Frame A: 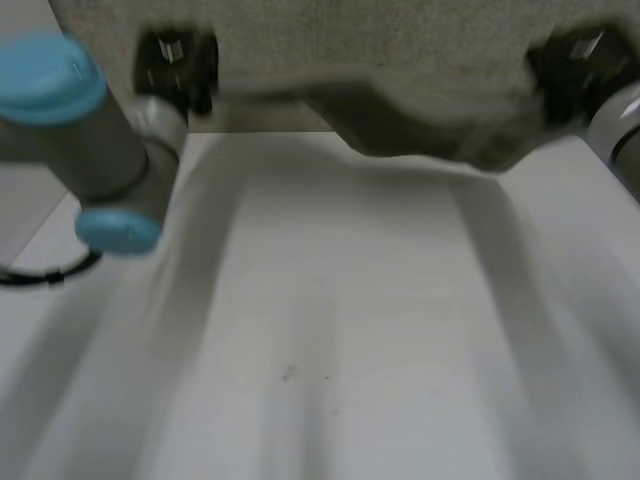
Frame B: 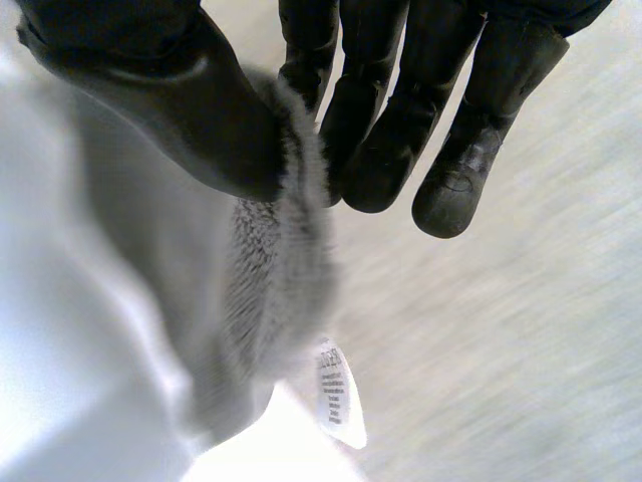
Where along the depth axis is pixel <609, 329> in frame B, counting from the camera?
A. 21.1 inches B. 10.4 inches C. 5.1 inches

A

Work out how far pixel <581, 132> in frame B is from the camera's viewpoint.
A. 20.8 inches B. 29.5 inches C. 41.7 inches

A

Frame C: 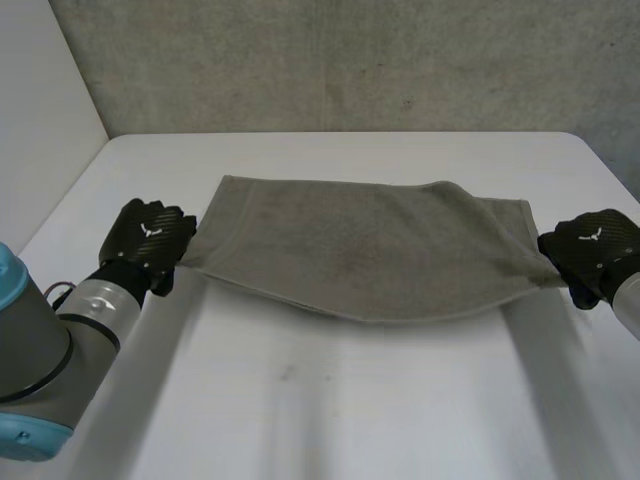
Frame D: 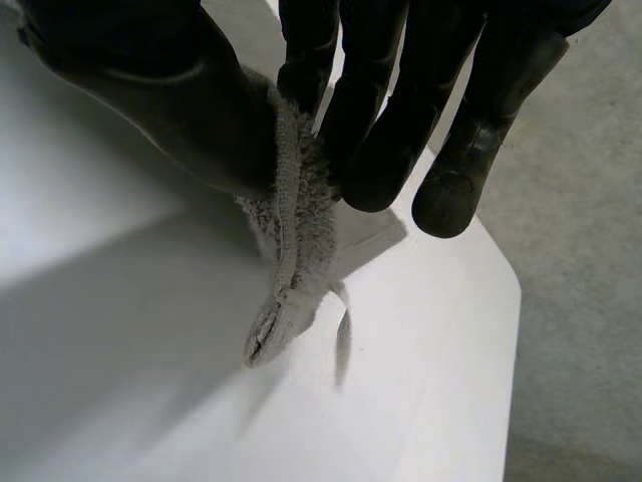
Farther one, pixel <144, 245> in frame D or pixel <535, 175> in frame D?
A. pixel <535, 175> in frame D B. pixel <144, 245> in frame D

A

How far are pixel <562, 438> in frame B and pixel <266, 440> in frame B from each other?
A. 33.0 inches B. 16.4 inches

B

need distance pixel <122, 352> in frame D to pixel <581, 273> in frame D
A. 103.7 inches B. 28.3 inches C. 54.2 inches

B

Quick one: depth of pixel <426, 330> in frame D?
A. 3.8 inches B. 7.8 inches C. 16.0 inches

C

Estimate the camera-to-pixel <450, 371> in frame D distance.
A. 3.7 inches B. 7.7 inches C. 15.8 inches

C

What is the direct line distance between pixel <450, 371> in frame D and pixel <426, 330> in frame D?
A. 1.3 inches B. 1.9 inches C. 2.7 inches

B

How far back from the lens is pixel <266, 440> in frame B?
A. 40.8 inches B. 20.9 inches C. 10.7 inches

B

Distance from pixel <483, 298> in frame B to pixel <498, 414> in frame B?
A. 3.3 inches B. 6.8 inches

B

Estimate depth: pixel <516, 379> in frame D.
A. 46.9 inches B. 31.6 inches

B

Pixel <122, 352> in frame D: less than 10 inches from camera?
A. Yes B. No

A

